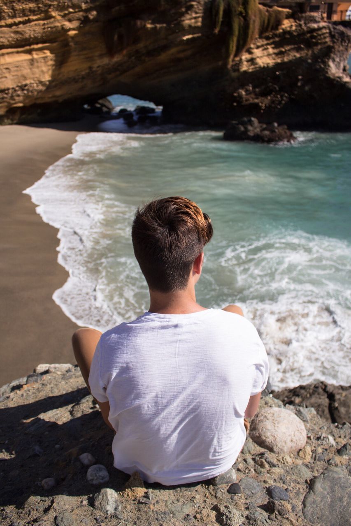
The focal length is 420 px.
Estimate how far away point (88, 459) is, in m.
2.250
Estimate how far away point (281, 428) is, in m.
2.652
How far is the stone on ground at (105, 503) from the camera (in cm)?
193.0
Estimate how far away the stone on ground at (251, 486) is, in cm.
218.4
